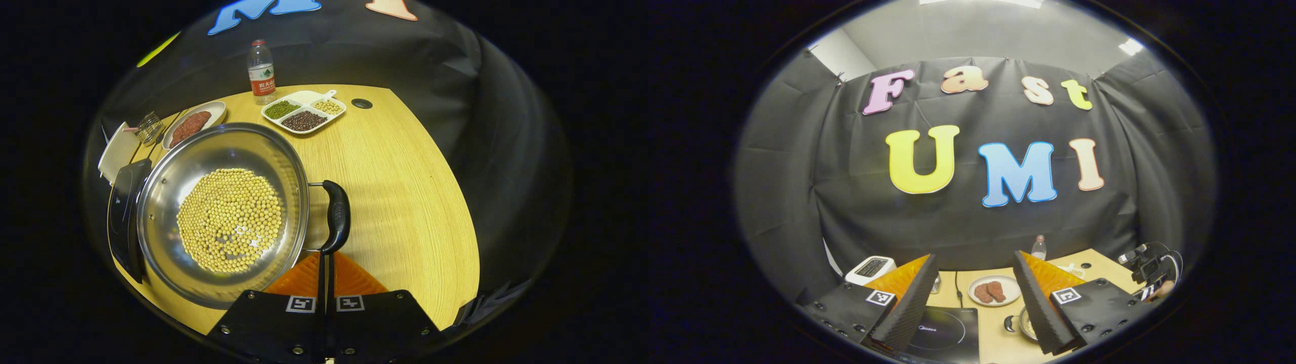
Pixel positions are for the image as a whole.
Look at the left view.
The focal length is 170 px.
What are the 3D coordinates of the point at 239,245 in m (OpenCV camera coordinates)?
(-0.106, 0.083, 0.167)

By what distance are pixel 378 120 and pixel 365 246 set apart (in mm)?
292

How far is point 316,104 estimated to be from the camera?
323mm

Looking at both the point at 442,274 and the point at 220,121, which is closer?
the point at 442,274

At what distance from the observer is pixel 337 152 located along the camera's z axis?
0.26 meters

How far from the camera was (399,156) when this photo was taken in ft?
0.84

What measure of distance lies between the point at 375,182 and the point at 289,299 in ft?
0.67

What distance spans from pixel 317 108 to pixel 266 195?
0.24m

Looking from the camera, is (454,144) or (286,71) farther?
(454,144)

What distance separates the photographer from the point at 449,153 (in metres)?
0.50

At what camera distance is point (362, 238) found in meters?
0.18

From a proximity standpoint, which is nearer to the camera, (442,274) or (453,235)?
(442,274)

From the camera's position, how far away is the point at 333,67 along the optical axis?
0.37 metres

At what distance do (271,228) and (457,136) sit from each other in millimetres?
677

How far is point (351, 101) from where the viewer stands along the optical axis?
0.36 m

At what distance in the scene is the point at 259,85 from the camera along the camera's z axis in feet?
0.98

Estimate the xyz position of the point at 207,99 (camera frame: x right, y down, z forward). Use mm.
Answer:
(-434, -363, 397)
